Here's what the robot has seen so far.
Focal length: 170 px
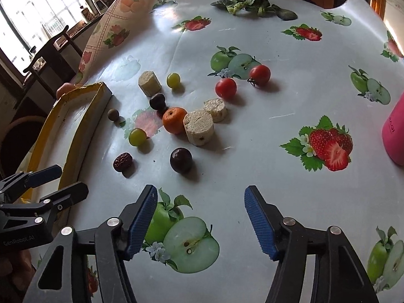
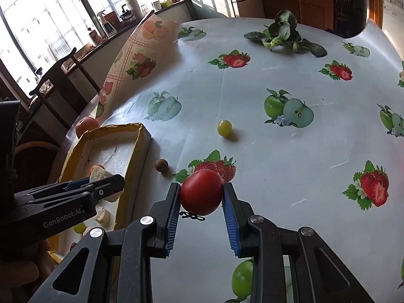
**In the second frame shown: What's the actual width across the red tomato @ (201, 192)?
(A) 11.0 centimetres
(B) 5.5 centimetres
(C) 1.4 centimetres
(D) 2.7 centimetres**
(D) 2.7 centimetres

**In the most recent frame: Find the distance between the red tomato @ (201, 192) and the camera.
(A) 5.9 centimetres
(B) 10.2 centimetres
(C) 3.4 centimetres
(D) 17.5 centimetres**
(B) 10.2 centimetres

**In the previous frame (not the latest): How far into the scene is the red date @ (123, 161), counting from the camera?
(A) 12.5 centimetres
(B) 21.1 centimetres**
(B) 21.1 centimetres

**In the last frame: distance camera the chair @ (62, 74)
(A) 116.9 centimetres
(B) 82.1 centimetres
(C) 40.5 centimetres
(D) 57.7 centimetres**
(B) 82.1 centimetres

